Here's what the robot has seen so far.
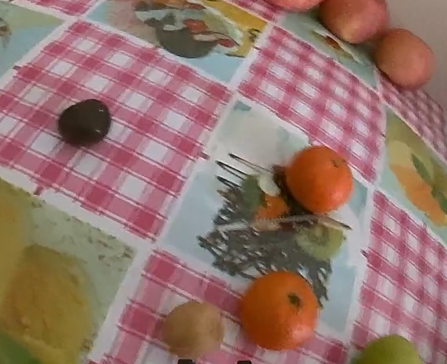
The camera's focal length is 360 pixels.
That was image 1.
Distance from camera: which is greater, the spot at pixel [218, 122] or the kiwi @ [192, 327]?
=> spot at pixel [218, 122]
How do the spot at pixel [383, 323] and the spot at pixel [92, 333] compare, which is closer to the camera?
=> spot at pixel [92, 333]
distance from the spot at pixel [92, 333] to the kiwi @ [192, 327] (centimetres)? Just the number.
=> 4.3
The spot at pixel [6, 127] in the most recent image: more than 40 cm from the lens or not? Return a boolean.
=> False
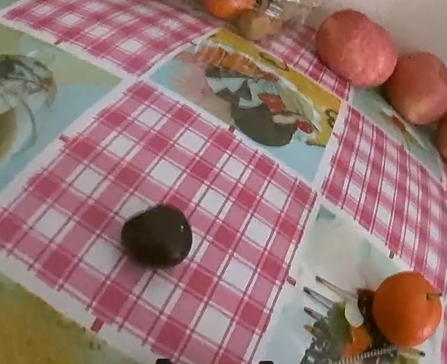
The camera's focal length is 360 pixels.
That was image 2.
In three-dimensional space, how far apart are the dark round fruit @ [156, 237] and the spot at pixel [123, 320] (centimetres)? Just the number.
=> 3.4
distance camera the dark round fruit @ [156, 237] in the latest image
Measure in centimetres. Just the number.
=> 12.8
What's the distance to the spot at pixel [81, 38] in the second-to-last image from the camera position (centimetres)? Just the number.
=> 21.4
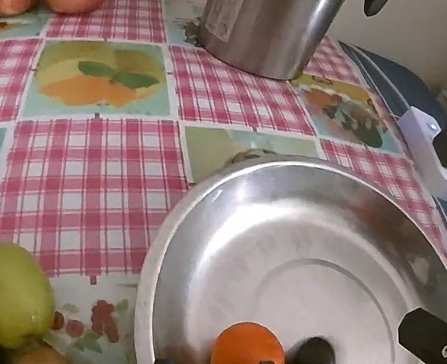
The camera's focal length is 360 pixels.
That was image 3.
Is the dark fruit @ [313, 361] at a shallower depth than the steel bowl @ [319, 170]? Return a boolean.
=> True
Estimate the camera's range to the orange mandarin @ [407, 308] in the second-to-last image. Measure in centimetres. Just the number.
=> 14.9
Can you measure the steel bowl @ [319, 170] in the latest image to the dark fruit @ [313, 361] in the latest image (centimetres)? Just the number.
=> 12.6
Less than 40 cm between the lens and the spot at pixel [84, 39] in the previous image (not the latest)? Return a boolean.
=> True
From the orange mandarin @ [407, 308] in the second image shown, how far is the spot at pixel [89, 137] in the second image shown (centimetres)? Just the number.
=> 17.6
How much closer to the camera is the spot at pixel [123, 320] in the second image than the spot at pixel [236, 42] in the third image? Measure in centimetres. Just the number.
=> 21.5
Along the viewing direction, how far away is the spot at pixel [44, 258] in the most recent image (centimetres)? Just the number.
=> 17.6
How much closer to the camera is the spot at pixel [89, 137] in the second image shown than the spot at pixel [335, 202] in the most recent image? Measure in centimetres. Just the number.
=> 8.4
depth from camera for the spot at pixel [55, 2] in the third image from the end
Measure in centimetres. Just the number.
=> 22.4
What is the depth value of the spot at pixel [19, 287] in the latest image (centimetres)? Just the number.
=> 13.0
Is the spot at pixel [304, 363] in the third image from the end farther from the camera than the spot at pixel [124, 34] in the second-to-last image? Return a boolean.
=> False
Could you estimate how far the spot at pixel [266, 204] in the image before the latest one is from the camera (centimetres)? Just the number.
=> 18.3
